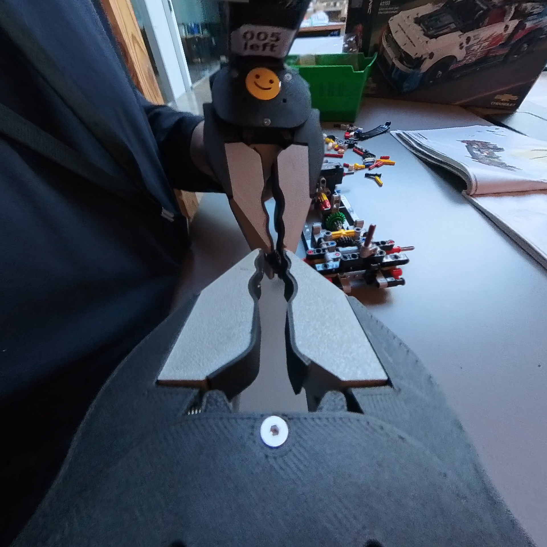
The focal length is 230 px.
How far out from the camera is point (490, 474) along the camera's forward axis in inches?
5.16

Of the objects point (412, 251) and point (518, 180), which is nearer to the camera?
point (412, 251)

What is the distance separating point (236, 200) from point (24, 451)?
184 mm

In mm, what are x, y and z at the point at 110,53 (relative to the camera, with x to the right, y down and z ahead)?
(-115, -155, 162)

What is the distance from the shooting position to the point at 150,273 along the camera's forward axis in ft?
0.644

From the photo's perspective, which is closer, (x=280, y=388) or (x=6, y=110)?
(x=6, y=110)

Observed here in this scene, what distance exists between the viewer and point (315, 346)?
0.242 feet

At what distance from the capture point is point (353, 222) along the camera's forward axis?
0.908ft

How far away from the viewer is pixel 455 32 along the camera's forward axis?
1.723 ft

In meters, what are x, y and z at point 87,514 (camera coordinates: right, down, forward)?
(-0.032, 0.041, 0.039)

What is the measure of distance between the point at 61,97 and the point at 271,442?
0.652ft

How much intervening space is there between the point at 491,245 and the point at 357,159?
251 mm

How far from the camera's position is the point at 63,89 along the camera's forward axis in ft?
0.420

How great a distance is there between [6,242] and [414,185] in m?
0.427

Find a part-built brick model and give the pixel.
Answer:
(355, 251)

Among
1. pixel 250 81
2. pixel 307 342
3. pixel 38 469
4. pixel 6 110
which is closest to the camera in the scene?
pixel 307 342

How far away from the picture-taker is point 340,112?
53.7 centimetres

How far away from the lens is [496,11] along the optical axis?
47.9cm
